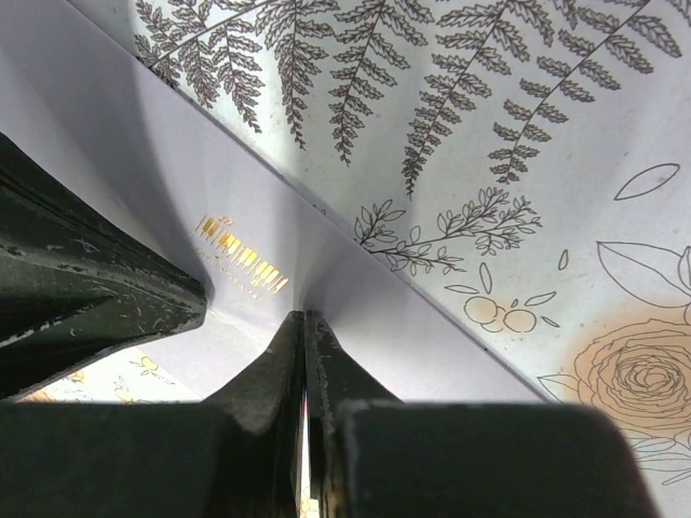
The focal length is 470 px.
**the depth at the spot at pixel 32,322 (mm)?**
It's roughly 113 mm from the lens.

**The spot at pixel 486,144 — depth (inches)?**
Approximately 4.3 in.

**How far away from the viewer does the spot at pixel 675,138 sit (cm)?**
Its depth is about 9.9 cm.

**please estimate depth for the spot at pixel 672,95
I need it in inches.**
Its depth is about 3.8 in.

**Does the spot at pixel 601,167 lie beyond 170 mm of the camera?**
nope

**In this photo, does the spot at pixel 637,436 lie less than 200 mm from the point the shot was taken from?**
yep

